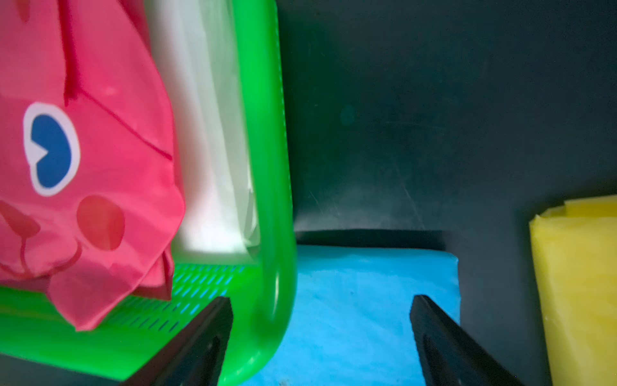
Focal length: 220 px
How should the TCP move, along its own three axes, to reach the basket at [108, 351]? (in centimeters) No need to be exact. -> Shift 14cm to the left, 6cm down and 2cm forward.
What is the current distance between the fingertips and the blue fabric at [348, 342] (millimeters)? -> The blue fabric at [348, 342] is 93mm away.
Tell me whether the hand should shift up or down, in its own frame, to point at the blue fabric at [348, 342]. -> The gripper should go down.
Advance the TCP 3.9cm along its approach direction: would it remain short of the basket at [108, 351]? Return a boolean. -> false
